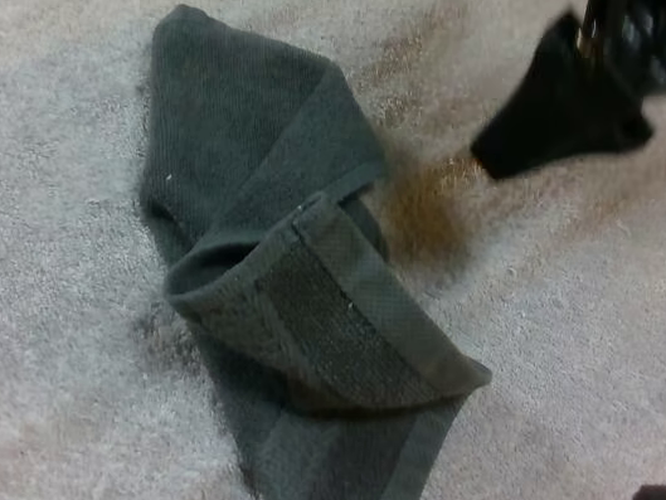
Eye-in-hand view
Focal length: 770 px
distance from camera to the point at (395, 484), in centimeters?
Estimated at 31.4 centimeters.
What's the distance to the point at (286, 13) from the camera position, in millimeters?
Approximately 432 millimeters.
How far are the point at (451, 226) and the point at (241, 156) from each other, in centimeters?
Just about 11.0 centimeters.
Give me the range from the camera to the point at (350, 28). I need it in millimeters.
Its depth is about 438 millimeters.
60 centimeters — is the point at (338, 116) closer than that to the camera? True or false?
true
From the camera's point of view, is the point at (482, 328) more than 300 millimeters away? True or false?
true
